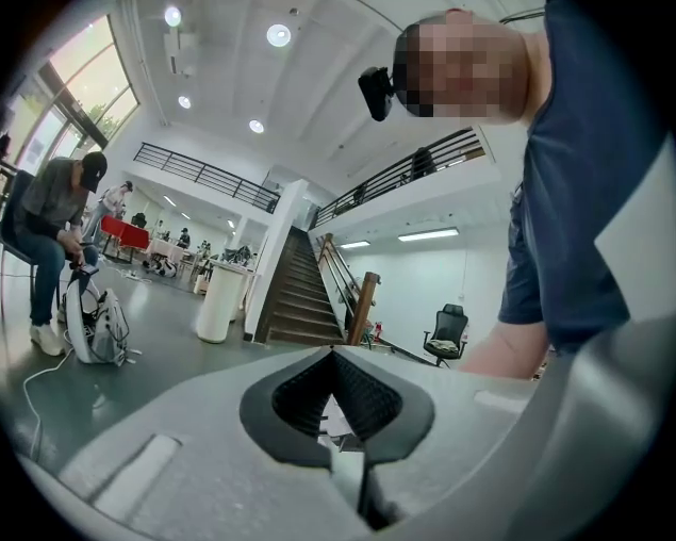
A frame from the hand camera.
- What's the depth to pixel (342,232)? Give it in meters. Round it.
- ~4.36m
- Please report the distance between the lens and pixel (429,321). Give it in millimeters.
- ~2694mm
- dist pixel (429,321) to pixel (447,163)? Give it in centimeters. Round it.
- ~286cm
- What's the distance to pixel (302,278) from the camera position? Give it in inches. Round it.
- ~133in
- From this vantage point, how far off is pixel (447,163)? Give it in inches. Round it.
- ~86in
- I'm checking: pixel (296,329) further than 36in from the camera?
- yes
